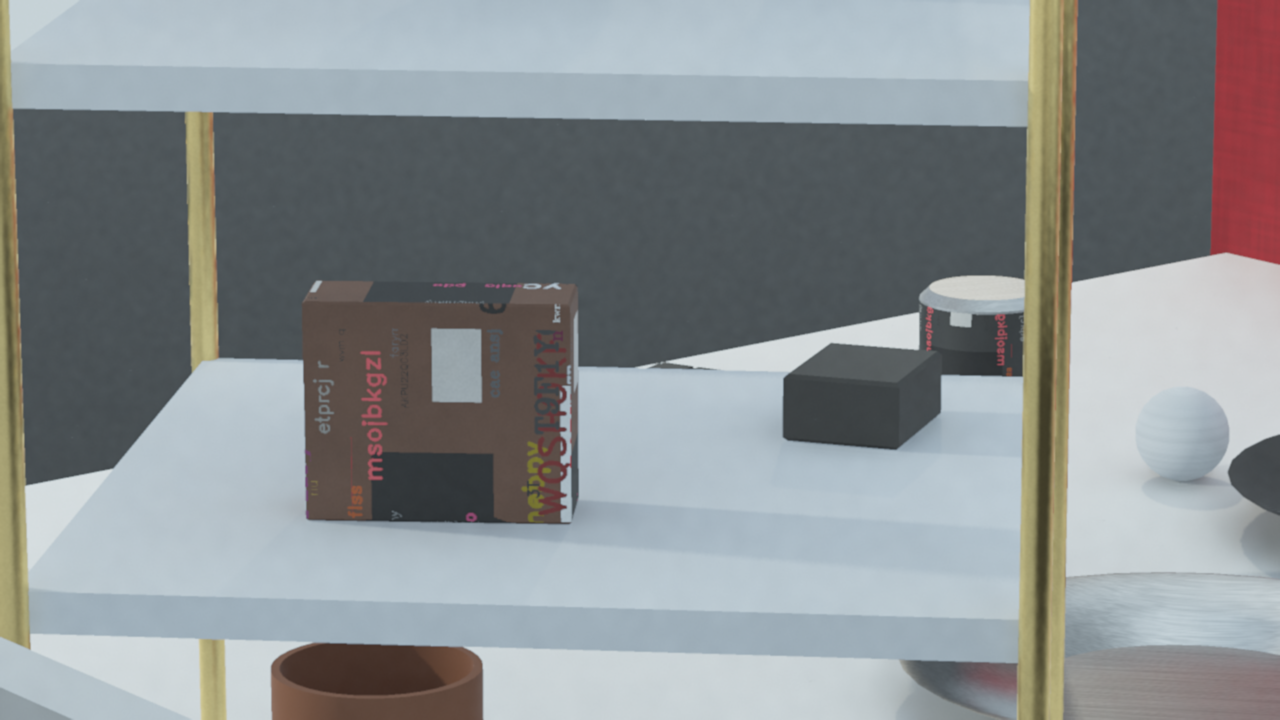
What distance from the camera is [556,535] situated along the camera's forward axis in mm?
1452

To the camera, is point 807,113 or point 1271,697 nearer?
point 807,113

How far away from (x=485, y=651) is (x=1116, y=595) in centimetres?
25.7

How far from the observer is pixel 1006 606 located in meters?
1.377

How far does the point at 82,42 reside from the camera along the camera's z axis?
139.1 cm

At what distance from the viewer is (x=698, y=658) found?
190.0 centimetres

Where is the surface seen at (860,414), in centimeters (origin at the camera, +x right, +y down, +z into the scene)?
(7.2, 1.8, 155.0)

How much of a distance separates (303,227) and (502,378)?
4490mm

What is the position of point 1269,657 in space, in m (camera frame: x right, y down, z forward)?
(0.250, 0.118, 1.887)

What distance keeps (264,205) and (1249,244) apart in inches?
139.14

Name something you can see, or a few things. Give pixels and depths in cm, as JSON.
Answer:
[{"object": "box", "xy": [441, 402], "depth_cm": 145.6}, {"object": "block", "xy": [862, 396], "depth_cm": 154.8}]

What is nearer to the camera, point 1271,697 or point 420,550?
point 420,550

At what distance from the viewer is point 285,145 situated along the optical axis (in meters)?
6.441

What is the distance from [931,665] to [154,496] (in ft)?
1.433

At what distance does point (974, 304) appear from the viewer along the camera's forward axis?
1.922 m

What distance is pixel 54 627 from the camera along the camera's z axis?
139.6 cm

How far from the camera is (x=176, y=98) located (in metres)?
1.355

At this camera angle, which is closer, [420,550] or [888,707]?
[420,550]
